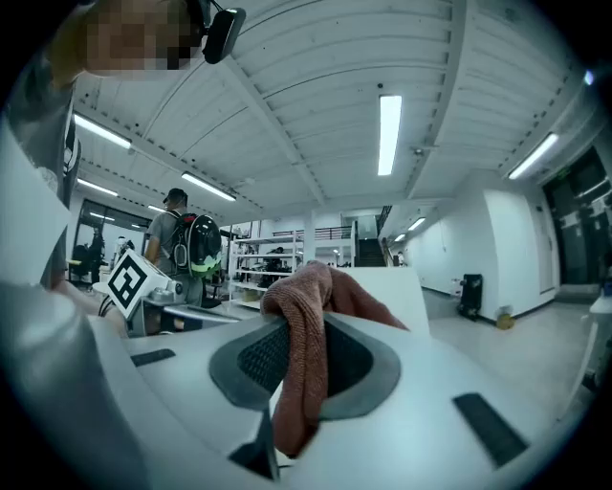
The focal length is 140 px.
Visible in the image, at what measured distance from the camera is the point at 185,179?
8.336 ft

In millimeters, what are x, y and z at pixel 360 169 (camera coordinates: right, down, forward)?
(962, -1319, 2423)

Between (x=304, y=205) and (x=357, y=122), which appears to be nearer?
(x=357, y=122)

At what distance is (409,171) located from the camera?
224.6 cm

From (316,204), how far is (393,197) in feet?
6.091

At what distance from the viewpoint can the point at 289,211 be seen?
12.796 ft

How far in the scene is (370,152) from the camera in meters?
1.952

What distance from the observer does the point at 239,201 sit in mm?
3424

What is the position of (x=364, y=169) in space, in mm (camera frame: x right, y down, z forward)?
(1048, -1318, 2405)

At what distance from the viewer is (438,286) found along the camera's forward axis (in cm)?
322.8

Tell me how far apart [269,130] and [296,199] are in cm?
224.7

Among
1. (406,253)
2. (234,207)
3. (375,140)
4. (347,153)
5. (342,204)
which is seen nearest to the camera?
(375,140)

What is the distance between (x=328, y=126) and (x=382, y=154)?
2.585ft

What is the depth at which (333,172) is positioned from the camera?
2.565m

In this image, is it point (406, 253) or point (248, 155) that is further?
point (406, 253)

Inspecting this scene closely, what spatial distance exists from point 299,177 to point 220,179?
67.57 inches

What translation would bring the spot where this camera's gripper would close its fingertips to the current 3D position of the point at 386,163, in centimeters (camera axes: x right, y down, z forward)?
(104.1, -107.9, 151.6)

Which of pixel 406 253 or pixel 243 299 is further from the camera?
pixel 406 253

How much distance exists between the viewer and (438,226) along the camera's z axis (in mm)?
3235

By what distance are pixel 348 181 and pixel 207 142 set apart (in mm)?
2629

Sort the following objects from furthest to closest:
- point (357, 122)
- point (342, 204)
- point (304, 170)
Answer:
point (342, 204), point (304, 170), point (357, 122)

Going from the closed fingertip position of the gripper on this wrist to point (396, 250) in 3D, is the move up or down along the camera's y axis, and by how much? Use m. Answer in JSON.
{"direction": "down", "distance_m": 0.293}

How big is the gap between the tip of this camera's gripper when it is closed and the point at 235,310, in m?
3.968

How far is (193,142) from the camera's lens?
5.349 ft

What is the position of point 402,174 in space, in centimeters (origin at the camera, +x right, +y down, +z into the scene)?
(182.4, -129.3, 236.6)

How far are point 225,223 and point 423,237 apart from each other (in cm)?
672.8

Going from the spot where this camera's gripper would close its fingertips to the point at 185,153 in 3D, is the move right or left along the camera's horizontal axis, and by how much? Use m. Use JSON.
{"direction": "left", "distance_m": 2.085}
